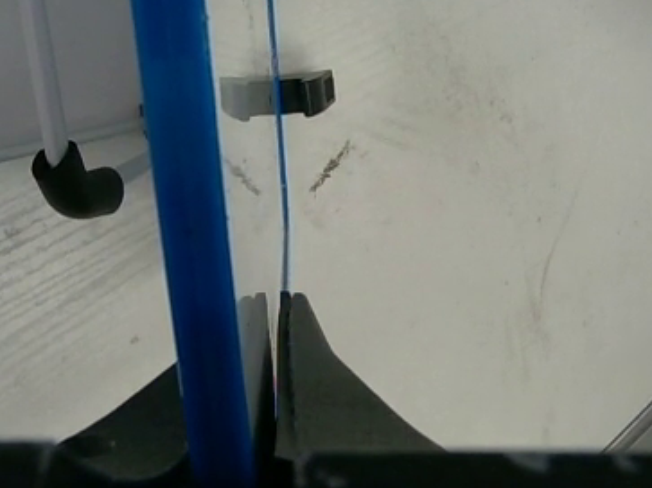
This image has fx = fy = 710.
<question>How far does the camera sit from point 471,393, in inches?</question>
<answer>15.6</answer>
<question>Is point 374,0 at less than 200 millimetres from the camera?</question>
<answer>no</answer>
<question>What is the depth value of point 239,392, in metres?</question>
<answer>0.069</answer>
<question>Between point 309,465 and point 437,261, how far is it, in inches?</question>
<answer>12.8</answer>
